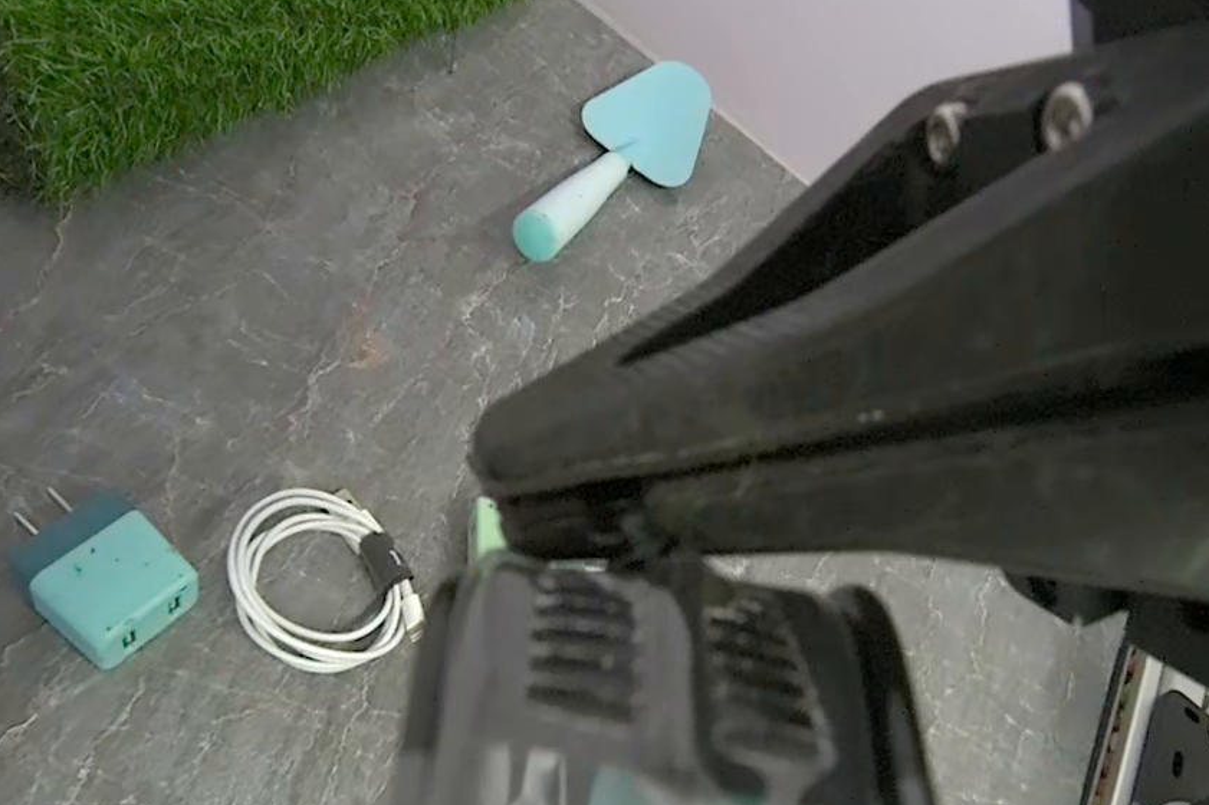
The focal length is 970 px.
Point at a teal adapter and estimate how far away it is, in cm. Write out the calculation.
Location: (105, 580)
Edges: (59, 520), (153, 636)
Span in the image = sqrt((153 - 59)**2 + (636 - 520)**2) = 149 px
Physical span ~ 5.0 cm
Distance from the camera = focal length * physical span / span in the image = 970 * 5.0 / 149 = 32.6 cm
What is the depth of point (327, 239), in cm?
47.5
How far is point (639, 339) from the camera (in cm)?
9.7
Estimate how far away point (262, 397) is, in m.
0.421
